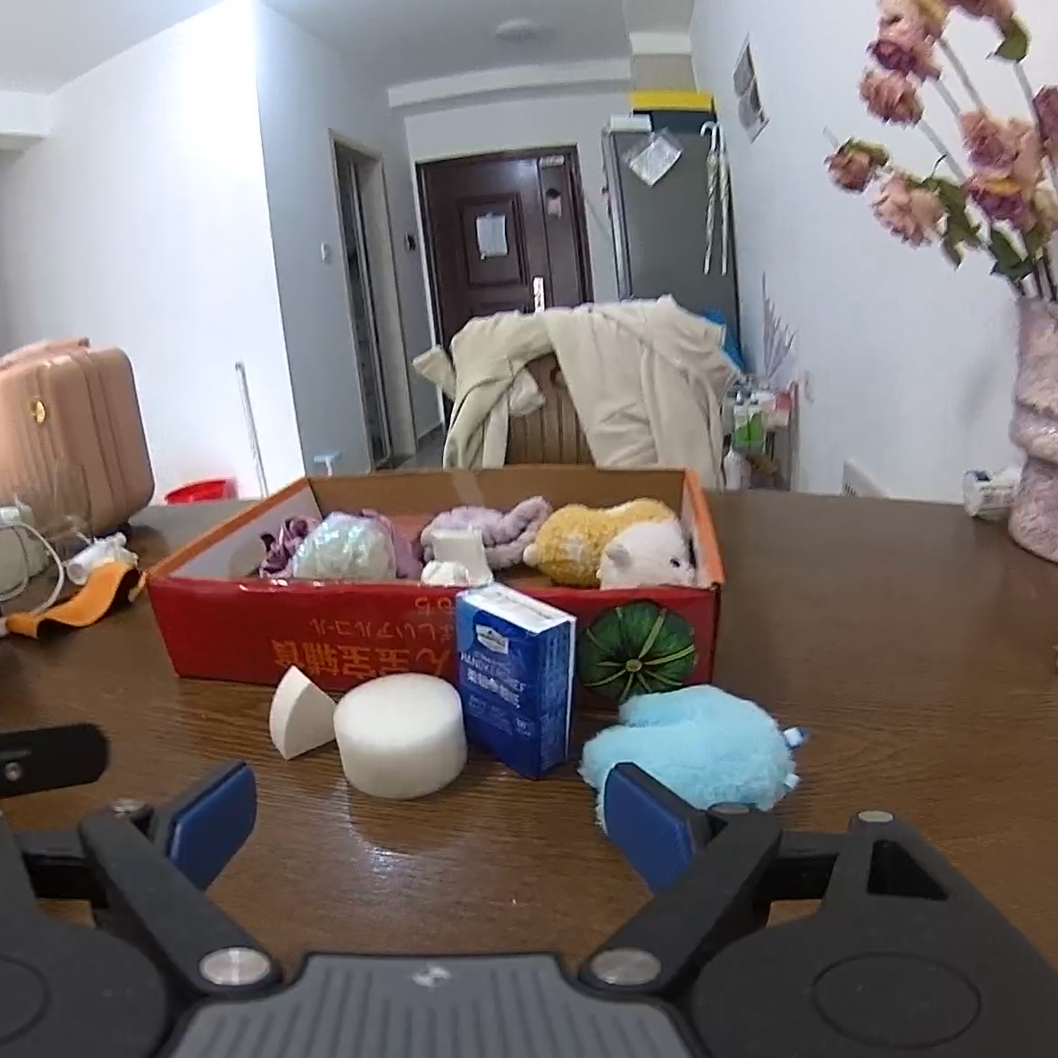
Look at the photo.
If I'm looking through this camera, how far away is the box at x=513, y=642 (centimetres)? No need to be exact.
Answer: Maybe 26 centimetres.
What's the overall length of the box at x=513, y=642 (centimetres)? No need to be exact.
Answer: My estimate is 8 centimetres.
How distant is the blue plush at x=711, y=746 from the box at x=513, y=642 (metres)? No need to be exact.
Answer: Around 0.09 metres, point to point.
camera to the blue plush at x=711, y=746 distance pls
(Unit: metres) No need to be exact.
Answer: Maybe 0.23 metres.
